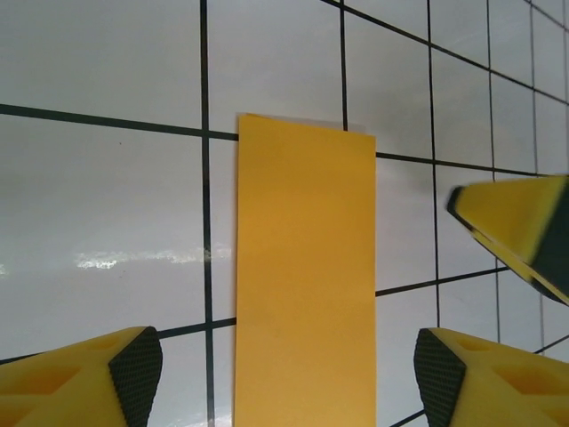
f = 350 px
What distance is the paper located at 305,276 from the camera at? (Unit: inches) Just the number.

8.5

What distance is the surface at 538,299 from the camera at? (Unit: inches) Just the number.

15.6

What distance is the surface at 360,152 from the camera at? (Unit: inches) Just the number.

9.7

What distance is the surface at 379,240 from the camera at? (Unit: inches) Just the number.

10.0

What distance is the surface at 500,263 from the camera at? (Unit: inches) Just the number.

13.8

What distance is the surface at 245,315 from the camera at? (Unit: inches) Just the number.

7.6

